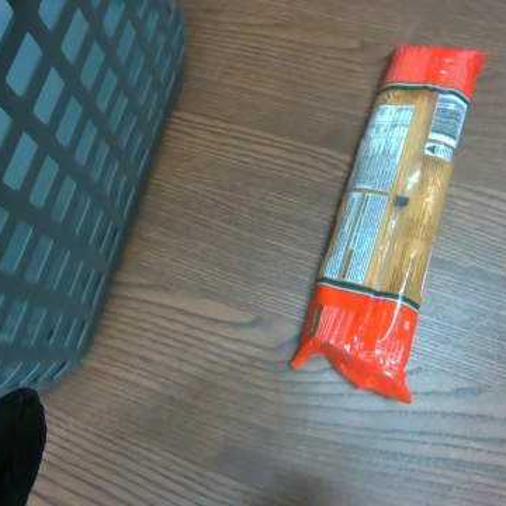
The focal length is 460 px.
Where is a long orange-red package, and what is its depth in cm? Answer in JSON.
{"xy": [366, 300], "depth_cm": 33.1}
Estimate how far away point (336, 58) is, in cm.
43.5
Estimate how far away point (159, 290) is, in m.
0.38
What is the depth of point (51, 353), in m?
0.29
